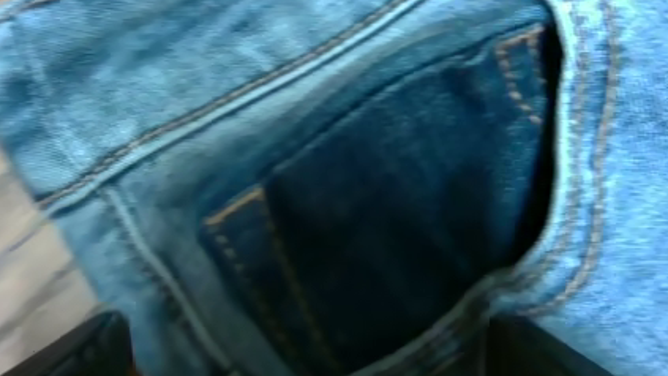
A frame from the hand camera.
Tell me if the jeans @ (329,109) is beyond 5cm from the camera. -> yes
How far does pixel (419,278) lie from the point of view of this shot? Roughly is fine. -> The depth is 10cm.
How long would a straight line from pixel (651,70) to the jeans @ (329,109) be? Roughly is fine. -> That's roughly 7cm.
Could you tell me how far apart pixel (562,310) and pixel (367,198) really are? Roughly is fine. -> Roughly 4cm.
